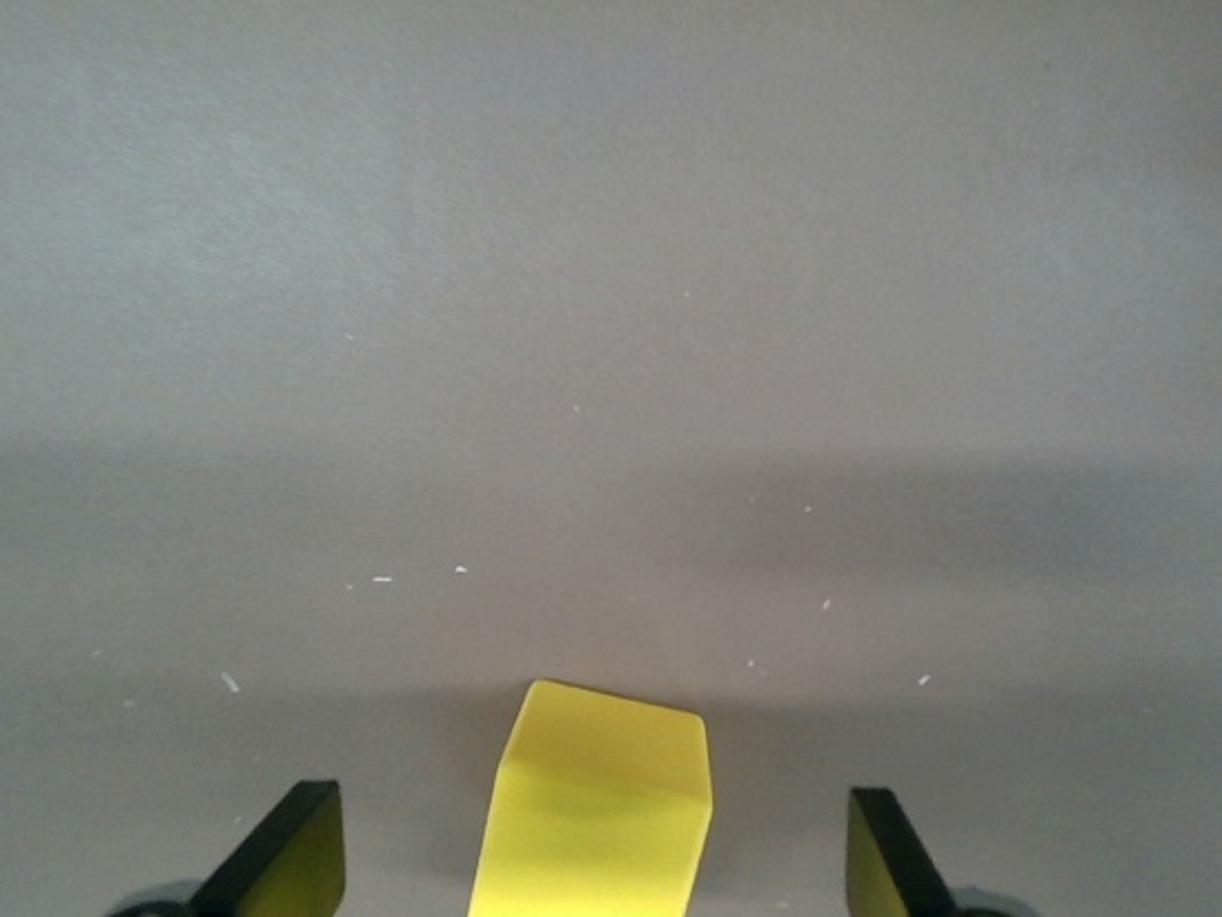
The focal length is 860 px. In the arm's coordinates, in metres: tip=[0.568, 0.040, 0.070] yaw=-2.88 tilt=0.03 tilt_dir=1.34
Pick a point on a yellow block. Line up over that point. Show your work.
Yellow block: pixel (593, 831)
Going straight down, the gripper lands at: (622, 671)
Gap right in the picture ≈ -0.004 m
Gap up in the picture ≈ -0.021 m
Picture right, in the arm's axes = (cos(yaw), sin(yaw)) = (cos(-2.88), sin(-2.88)) = (-0.966, -0.259)
Picture up, in the arm's axes = (-sin(yaw), cos(yaw)) = (0.259, -0.966)
Move = gap right × picture right + gap up × picture up = -0.004 × (-0.966, -0.259) + (-0.021) × (0.259, -0.966) = (-0.002, 0.021) m
Target = tip + move = (0.568, 0.040) + (-0.002, 0.021) = (0.566, 0.061) m
Length of the move = √((-0.002)² + 0.021²) = 0.021 m
Lined up to begin with (within 0.02 m)? 0.021 ≥ 0.02, so no
